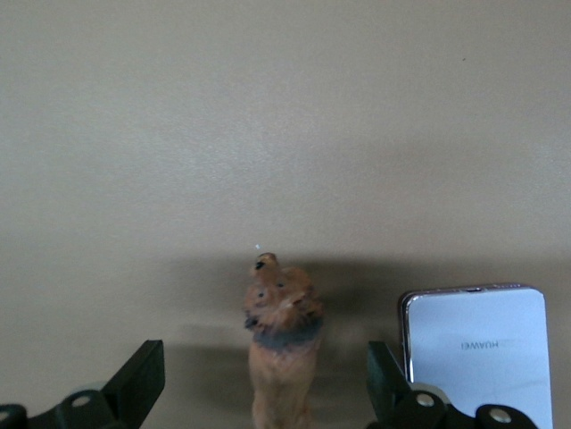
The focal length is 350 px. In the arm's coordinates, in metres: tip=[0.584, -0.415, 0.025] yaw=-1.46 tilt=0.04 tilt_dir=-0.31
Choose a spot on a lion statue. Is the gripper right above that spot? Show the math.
Lion statue: at (283, 358)
Spot straight below the gripper: (266, 349)
Gap right in the picture ≈ 0.009 m
Gap up in the picture ≈ 0.005 m (as if seen from straight overhead; perspective puts the point's pixel below the landing spot)
Picture right, in the arm's axes = (cos(yaw), sin(yaw)) = (cos(-1.46), sin(-1.46)) = (0.111, -0.994)
Picture up, in the arm's axes = (-sin(yaw), cos(yaw)) = (0.994, 0.111)
Move = gap right × picture right + gap up × picture up = 0.009 × (0.111, -0.994) + 0.005 × (0.994, 0.111) = (0.006, -0.008) m
Target = tip + move = (0.584, -0.415) + (0.006, -0.008) = (0.590, -0.423) m
Distance to move = √(0.006² + (-0.008)²) = 0.010 m
Lined up (within 0.02 m)? 0.010 < 0.02, so yes
